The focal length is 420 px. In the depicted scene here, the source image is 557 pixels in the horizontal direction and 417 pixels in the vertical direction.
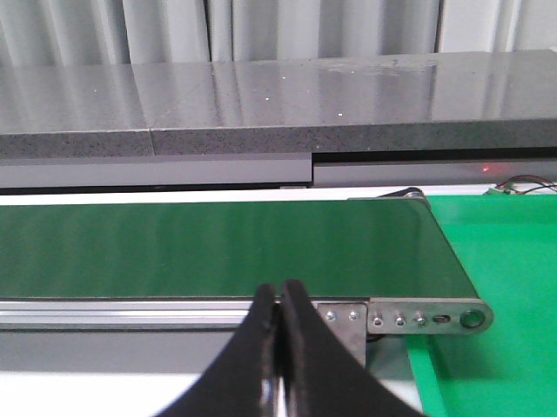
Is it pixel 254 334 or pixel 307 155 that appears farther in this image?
pixel 307 155

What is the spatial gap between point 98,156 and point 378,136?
0.376m

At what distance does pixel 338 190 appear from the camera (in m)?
0.587

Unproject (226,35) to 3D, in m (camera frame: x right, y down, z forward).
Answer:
(-0.125, -0.374, 0.972)

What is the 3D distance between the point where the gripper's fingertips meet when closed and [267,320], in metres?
0.027

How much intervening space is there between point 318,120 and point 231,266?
299 mm

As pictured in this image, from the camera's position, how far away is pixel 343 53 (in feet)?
3.242

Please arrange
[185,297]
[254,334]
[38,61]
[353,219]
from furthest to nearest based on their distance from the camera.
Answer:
[38,61] > [353,219] > [185,297] > [254,334]

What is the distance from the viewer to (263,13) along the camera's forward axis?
96.1 cm

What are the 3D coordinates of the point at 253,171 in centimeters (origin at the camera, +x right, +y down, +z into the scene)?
(-3.9, -3.9, 59.3)

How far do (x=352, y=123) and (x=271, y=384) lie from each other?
1.661ft

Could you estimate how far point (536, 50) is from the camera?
945 millimetres

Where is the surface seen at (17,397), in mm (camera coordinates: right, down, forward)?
(-193, 145, 313)

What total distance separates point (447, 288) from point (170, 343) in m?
0.223

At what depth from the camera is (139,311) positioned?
1.006 ft

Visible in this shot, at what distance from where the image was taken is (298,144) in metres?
0.562

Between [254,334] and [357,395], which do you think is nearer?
[357,395]

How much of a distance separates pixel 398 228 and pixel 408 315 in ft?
0.327

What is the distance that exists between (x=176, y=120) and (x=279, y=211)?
271mm

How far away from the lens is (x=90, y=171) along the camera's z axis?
23.89 inches

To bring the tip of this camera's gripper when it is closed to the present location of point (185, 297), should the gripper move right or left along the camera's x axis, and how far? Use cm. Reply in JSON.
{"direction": "left", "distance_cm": 6.9}

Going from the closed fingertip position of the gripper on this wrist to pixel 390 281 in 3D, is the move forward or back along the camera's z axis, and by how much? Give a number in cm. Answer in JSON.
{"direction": "forward", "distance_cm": 18.6}

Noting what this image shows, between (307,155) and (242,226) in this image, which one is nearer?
(242,226)

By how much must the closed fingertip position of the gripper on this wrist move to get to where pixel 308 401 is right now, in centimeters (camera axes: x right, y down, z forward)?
(0.3, -0.1, -5.3)

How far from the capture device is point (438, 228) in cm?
36.4

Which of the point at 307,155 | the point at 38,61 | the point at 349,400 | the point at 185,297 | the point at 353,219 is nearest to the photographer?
the point at 349,400

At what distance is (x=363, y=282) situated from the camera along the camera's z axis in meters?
0.303
